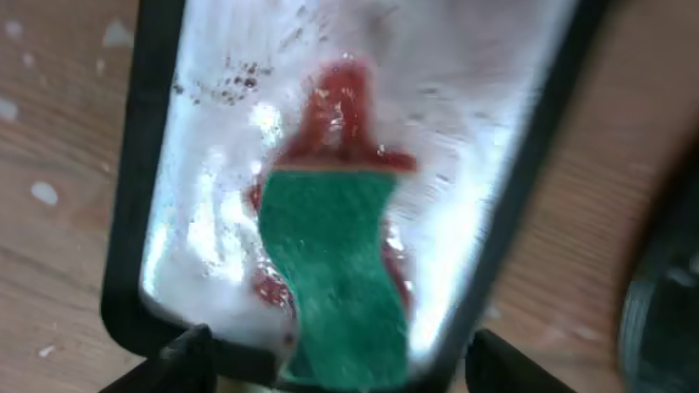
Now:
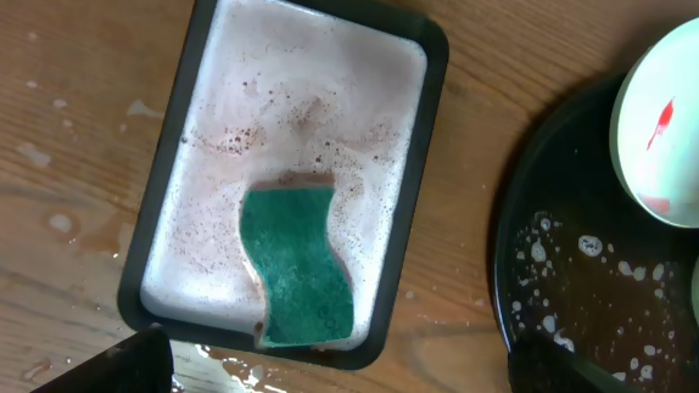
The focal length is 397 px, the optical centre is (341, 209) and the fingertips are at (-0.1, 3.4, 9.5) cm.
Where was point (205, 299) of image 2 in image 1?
[215, 305]
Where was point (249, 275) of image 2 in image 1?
[272, 280]
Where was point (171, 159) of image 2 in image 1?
[159, 120]
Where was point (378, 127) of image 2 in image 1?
[480, 64]
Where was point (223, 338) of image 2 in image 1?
[235, 357]
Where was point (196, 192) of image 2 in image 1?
[199, 165]
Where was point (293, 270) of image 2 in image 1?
[328, 295]
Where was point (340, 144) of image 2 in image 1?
[415, 91]
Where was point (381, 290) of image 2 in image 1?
[455, 316]
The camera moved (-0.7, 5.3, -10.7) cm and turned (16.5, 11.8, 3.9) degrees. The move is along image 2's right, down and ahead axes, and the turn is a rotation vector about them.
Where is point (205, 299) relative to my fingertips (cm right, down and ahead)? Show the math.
Match in image 1: (215, 305)
Lens distortion: small
With the camera's turn undone = (215, 305) rotated by (-16.5, -11.8, -3.9) degrees = (105, 471)
Disparity in y = 471 − 299 = 172 px
Pixels from centre = 471 − 209 = 262 px
Depth = (focal length × move down − pixels from centre × move ahead) / disparity = (397 × 5.3 − 262 × (-10.7)) / 172 = (2104.1 − (-2803.4)) / 172 = 4907.5 / 172 = 28.5 cm
Right of the camera ≈ -9.9 cm
Down from the camera ≈ 6.6 cm
From the fingertips = (right, down, depth) − fingertips = (-9.9, 6.6, 28.5) − (-0.1, 3.4, 9.5) = (-9.8, 3.2, 19.0) cm
Between the fingers? no
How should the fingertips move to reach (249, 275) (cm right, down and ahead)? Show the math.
Match in image 1: (272, 280)
Lens distortion: small
With the camera's turn undone = (272, 280) rotated by (-16.5, -11.8, -3.9) degrees = (181, 426)
Disparity in y = 426 − 275 = 151 px
Pixels from centre = 426 − 209 = 217 px
Depth = (focal length × move down − pixels from centre × move ahead) / disparity = (397 × 5.3 − 217 × (-10.7)) / 151 = (2104.1 − (-2321.9)) / 151 = 4426 / 151 = 29.3 cm
Right of the camera = (x − centre x) × depth / focal length = (249 − 341) × 29.3 / 397 = -6.8 cm
Down from the camera = (y − centre y) × depth / focal length = (275 − 209) × 29.3 / 397 = 4.9 cm
From the fingertips = (right, down, depth) − fingertips = (-6.8, 4.9, 29.3) − (-0.1, 3.4, 9.5) = (-6.7, 1.5, 19.8) cm
Between the fingers? no
